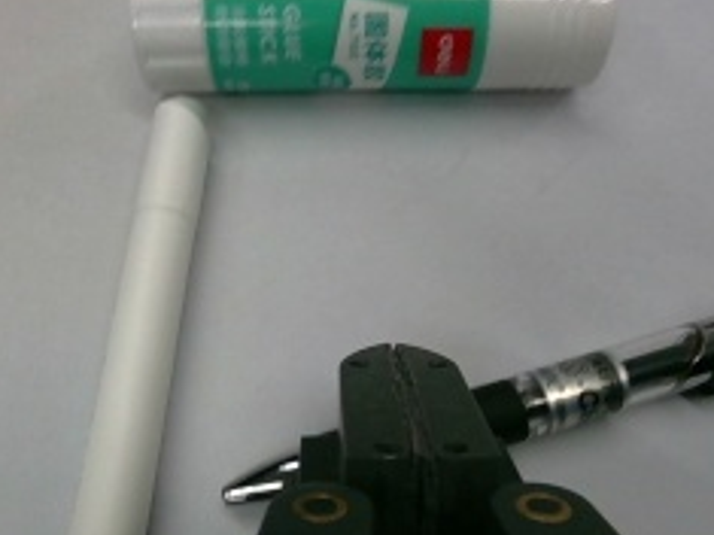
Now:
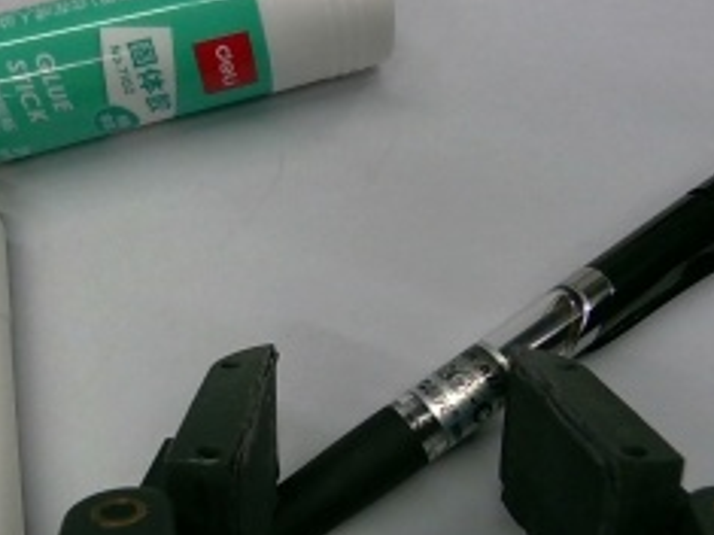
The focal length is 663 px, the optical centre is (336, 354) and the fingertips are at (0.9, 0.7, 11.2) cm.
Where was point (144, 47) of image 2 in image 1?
[379, 20]
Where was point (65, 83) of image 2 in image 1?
[301, 36]
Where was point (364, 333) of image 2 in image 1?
[500, 323]
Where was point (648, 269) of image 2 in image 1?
out of view
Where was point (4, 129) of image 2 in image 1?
[237, 63]
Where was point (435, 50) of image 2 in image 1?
[634, 88]
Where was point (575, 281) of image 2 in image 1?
[707, 324]
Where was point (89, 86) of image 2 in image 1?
[321, 43]
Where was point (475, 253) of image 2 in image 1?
[620, 278]
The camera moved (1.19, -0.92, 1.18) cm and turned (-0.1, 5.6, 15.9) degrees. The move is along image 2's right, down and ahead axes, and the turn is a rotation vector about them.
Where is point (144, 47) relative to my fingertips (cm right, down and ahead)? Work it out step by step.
Same point in image 1: (379, 20)
Lens distortion: small
Without the rotation = (379, 20) rotated by (0.1, -5.6, -15.9) degrees = (221, 27)
Shift in x = 221 - 144 = 77 px
Pixels from centre = 221 - 336 = -115 px
Depth = (focal length · move right - pixels from centre · move ahead) / shift = (663 · 1.19 - (-115) · 1.18) / 77 = (788.97 - (-135.7)) / 77 = 924.67 / 77 = 12.0 cm
Right of the camera = (x - centre x) · depth / focal length = (144 - 336) · 12.0 / 663 = -3.5 cm
Down from the camera = (y - centre y) · depth / focal length = (47 - 354) · 12.0 / 663 = -5.6 cm
Offset = (right, down, depth) - fingertips = (-3.5, -5.6, 12.0) - (0.9, 0.7, 11.2) = (-4.4, -6.3, 0.8) cm
Is that point where the fingertips would close? no
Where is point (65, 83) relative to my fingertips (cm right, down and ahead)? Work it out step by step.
Same point in image 1: (301, 36)
Lens distortion: small
Without the rotation = (301, 36) rotated by (0.1, -5.6, -15.9) degrees = (148, 61)
Shift in x = 148 - 65 = 83 px
Pixels from centre = 148 - 336 = -188 px
Depth = (focal length · move right - pixels from centre · move ahead) / shift = (663 · 1.19 - (-188) · 1.18) / 83 = (788.97 - (-221.84)) / 83 = 1010.81 / 83 = 12.2 cm
Right of the camera = (x - centre x) · depth / focal length = (65 - 336) · 12.2 / 663 = -5.0 cm
Down from the camera = (y - centre y) · depth / focal length = (83 - 354) · 12.2 / 663 = -5.0 cm
Offset = (right, down, depth) - fingertips = (-5.0, -5.0, 12.2) - (0.9, 0.7, 11.2) = (-5.9, -5.7, 1.0) cm
Is that point where the fingertips would close? no
